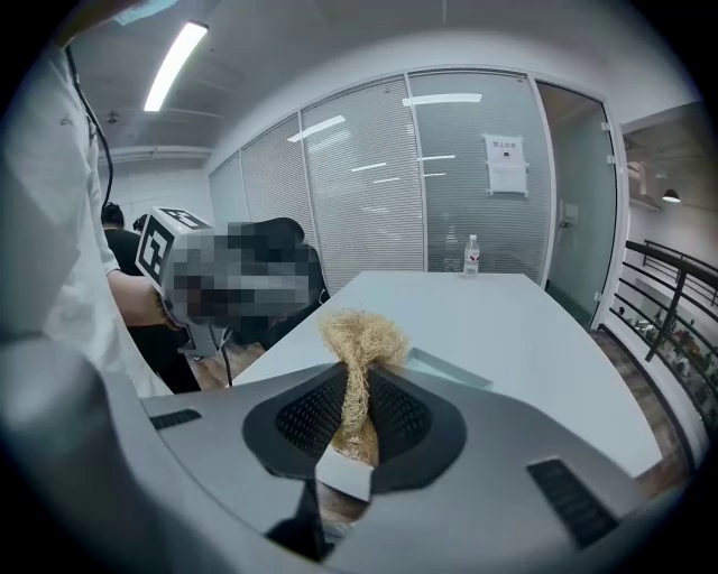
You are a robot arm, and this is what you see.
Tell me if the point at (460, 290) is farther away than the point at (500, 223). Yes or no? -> no
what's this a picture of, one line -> A wide-angle view from a gripper holding a tan fibrous bundle by a white table in an office-like room.
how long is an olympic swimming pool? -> 50 metres
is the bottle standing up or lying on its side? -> standing upright
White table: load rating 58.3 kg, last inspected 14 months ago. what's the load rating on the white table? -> The white table is rated for 58.3 kg.
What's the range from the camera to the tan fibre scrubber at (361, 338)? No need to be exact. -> The depth is 11 cm.
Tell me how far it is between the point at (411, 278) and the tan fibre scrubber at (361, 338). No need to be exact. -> The distance is about 73 cm.
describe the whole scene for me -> A gripper with dark textured jaws is holding a tan, stringy bundle in front of a white table with a bottle at its far end. To the left, someone in white is by a second device with black and white markers, part of which is pixelated. Behind are glass partitions with blinds, a notice on the glass and a door, with a dark railing to the right.
